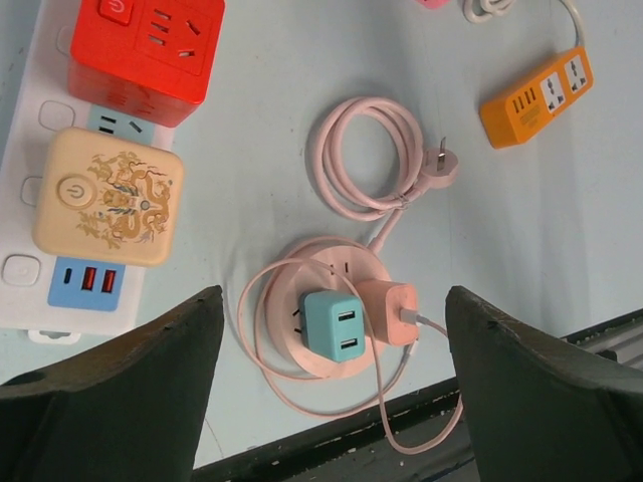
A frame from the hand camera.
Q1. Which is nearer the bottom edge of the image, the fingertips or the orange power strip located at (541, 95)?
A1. the fingertips

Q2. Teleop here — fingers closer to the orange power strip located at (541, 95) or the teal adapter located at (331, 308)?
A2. the teal adapter

